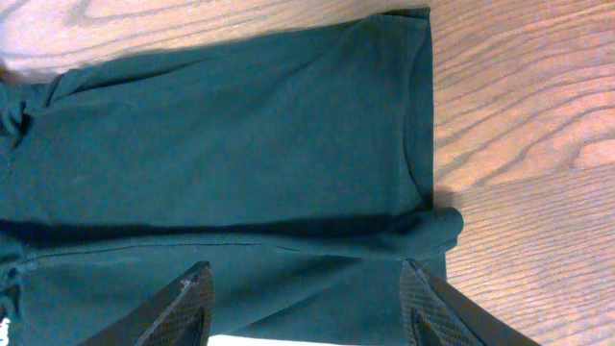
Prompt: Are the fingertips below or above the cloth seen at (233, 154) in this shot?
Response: below

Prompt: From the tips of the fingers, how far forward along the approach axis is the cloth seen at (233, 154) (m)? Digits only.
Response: 0.195

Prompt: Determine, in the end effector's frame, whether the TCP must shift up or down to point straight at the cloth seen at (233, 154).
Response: down

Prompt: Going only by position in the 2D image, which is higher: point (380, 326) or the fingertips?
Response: the fingertips

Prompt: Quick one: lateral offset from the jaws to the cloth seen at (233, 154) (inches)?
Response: 2.6 left

